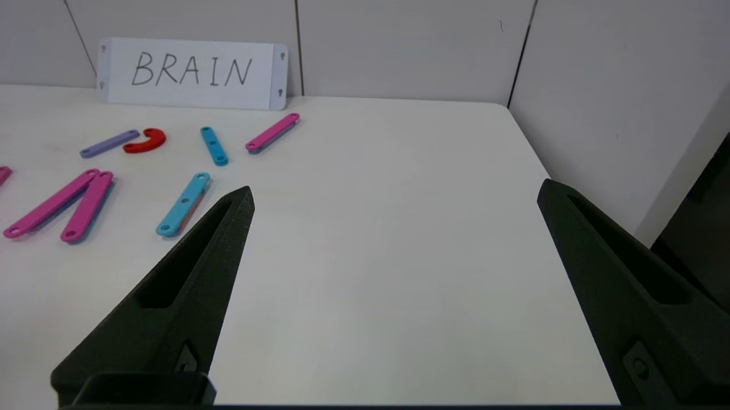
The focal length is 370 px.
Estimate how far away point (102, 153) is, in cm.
53.5
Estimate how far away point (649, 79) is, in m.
0.371
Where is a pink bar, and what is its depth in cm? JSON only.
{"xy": [69, 191], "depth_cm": 44.2}
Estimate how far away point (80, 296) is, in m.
0.337
